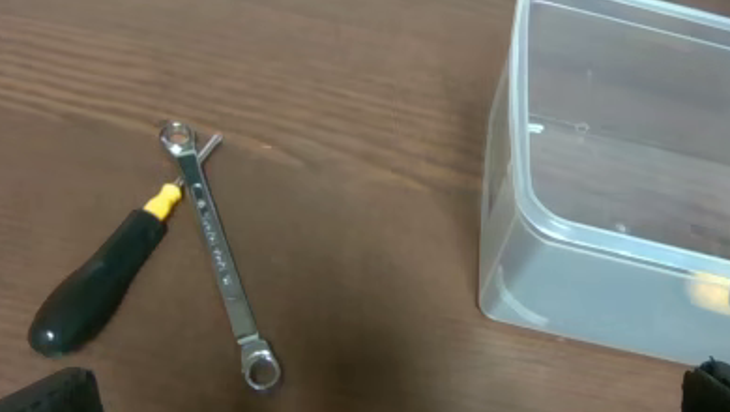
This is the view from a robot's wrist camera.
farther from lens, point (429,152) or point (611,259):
point (429,152)
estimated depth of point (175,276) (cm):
30.7
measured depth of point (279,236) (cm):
33.2
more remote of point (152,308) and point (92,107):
point (92,107)
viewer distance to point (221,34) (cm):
43.4
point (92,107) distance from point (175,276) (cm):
13.6
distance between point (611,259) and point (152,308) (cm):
20.8
